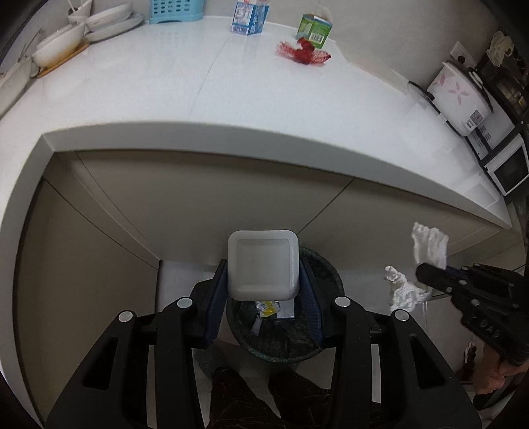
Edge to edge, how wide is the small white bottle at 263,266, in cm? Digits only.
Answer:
3.9
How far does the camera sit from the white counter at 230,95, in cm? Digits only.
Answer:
17.6
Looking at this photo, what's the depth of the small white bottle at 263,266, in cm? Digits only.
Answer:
10.8
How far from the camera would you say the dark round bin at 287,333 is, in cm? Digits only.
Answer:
53.7
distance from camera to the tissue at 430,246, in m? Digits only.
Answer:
0.134
